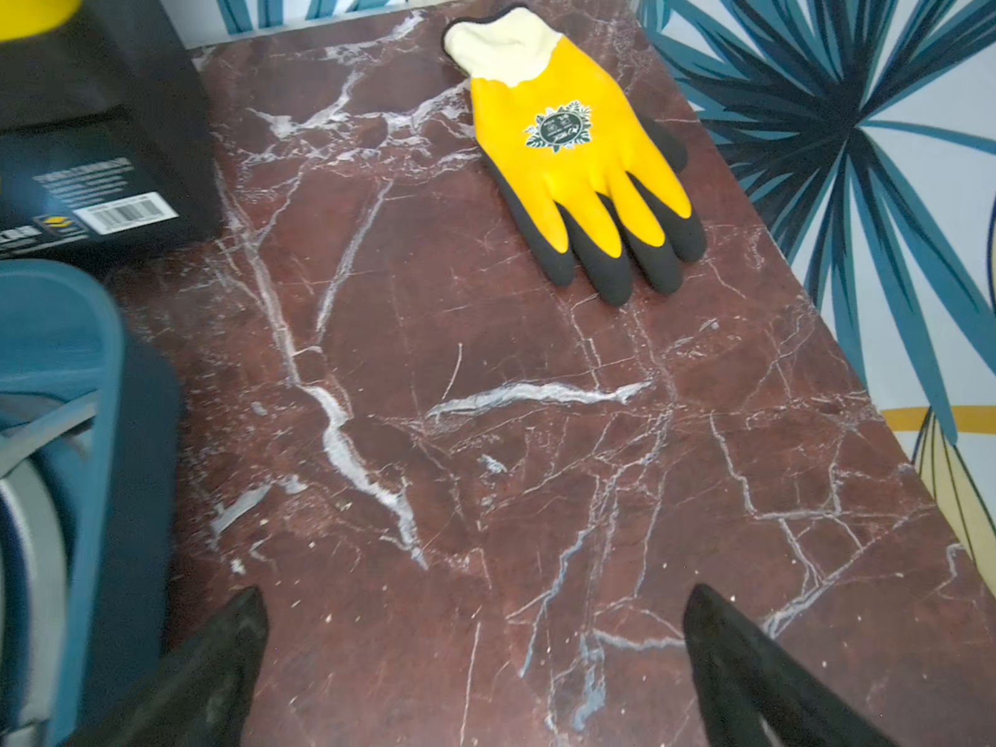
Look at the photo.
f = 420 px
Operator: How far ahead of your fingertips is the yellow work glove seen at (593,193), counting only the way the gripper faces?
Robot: 8.8 in
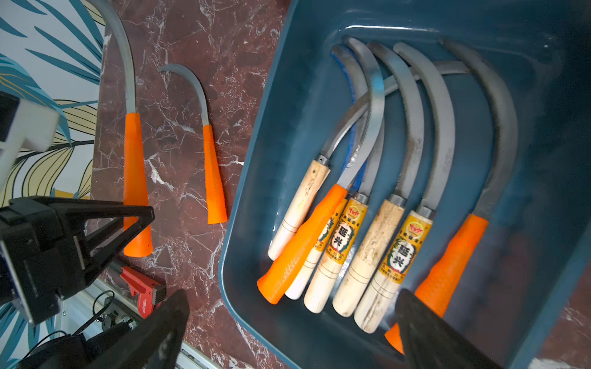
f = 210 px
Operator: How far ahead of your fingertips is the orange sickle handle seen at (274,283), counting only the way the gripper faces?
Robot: 3.9 in
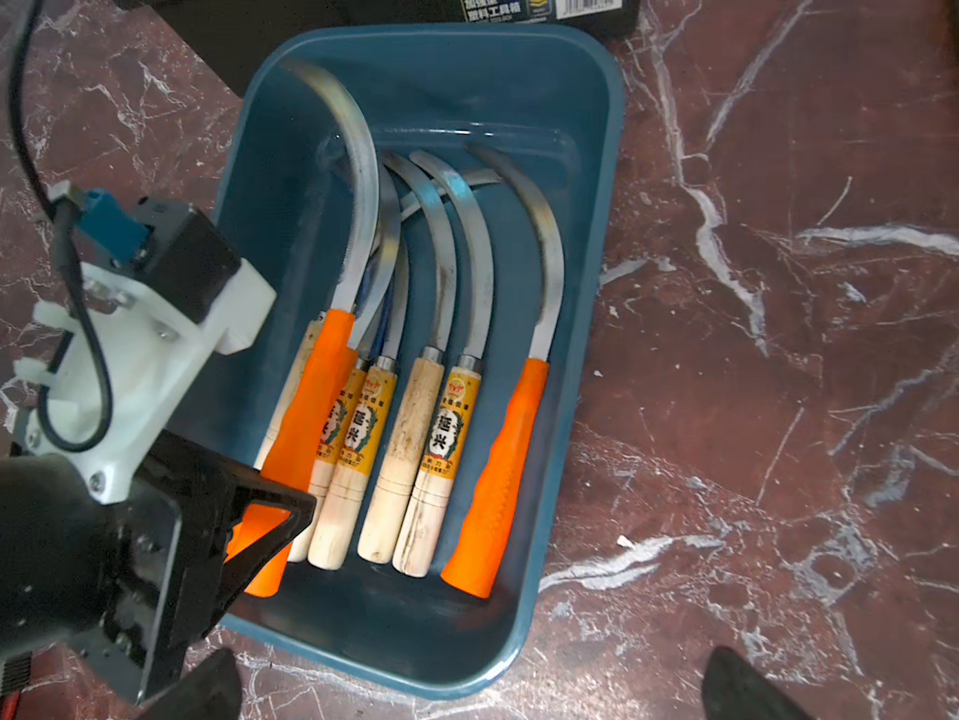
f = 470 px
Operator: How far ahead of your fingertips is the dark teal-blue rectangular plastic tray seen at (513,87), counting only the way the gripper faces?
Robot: 11.8 in
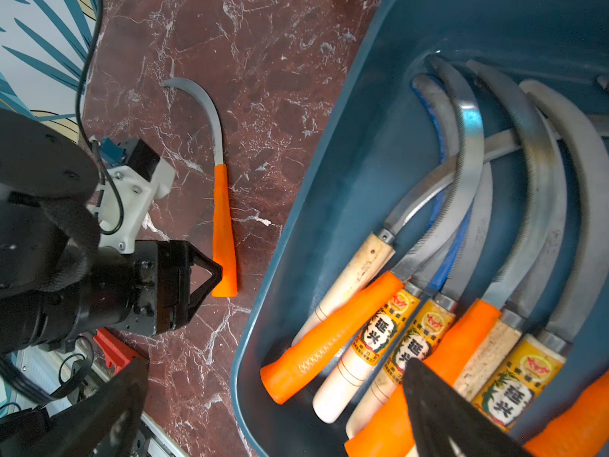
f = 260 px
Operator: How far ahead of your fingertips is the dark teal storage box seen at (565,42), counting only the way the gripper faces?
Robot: 5.4 in
